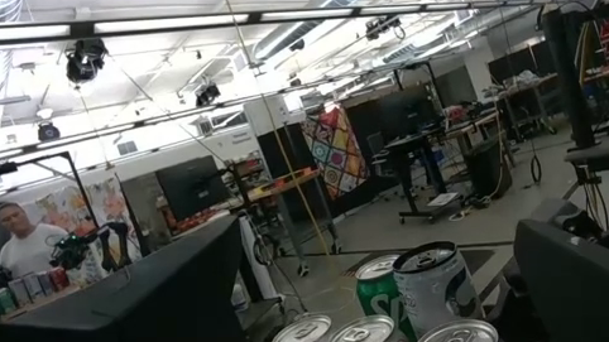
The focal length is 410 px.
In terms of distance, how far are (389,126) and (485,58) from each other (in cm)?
174.7

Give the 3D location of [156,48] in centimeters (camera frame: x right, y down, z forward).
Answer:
(-163.1, -135.9, 466.0)

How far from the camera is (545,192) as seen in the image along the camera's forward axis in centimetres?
375.8

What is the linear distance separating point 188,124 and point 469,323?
16.351 feet

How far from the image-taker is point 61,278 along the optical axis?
245.2cm

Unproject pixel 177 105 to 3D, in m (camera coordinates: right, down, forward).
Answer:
(-1.507, -0.789, 5.044)

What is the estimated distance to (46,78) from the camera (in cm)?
424.0

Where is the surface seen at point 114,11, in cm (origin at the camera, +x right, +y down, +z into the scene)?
(-164.2, -138.5, 367.3)

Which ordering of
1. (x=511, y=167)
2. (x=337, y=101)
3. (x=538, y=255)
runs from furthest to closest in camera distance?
(x=337, y=101)
(x=511, y=167)
(x=538, y=255)

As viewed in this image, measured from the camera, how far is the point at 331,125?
557.9cm

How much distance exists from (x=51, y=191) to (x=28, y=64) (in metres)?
1.27

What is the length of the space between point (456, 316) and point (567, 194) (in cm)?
388.8

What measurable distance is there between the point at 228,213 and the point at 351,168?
97.62 inches

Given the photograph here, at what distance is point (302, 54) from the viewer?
5254 mm

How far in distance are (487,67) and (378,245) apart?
9.143 feet

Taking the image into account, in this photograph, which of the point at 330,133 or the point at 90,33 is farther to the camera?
the point at 330,133

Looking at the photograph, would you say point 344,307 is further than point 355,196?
No

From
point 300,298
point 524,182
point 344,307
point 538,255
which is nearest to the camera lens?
point 538,255

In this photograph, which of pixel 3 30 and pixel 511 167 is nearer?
pixel 3 30

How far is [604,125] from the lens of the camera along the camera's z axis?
43.92 inches

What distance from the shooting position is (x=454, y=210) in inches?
171.07

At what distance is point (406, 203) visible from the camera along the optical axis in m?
5.24

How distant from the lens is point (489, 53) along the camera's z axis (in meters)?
5.06
